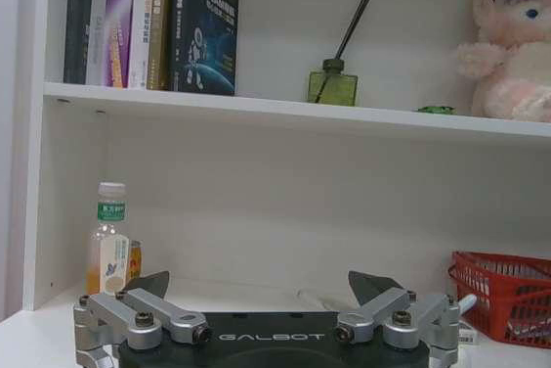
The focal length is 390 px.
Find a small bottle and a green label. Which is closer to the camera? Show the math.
Small bottle: at (341, 86), depth ≈ 71.0 cm
Green label: at (108, 211), depth ≈ 57.9 cm
Comparison: 57.9 < 71.0
Closer to the camera: green label
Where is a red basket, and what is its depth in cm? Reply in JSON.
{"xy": [510, 287], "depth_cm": 59.4}
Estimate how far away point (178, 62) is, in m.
0.577
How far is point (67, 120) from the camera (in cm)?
62.2
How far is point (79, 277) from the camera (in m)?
0.719
